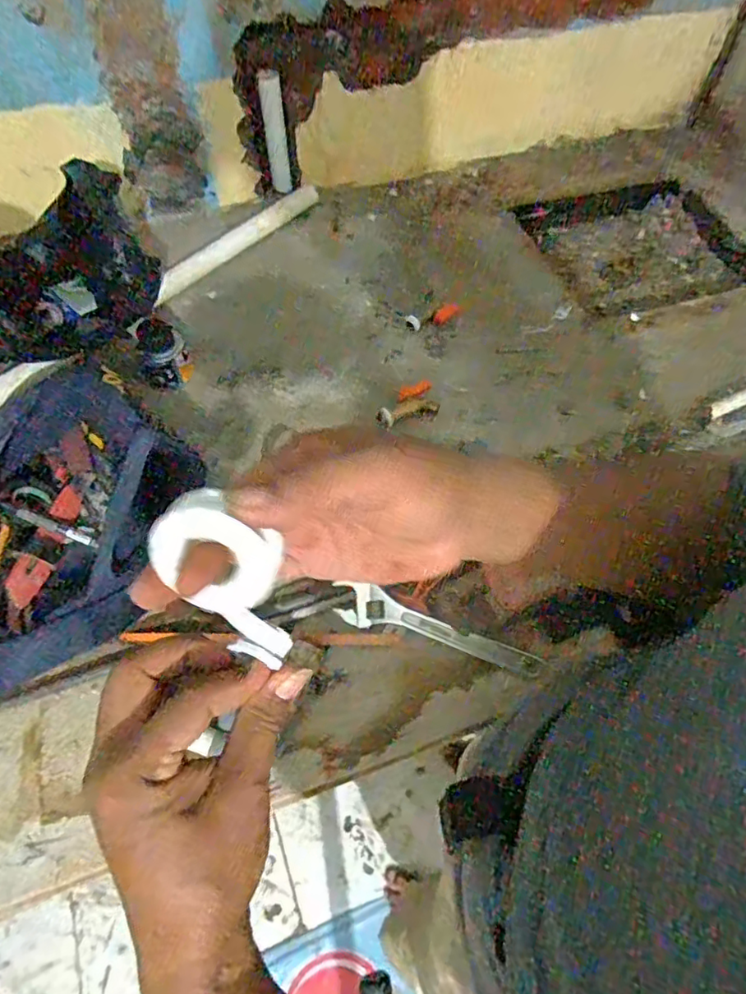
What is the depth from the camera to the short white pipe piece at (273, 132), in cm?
88.7
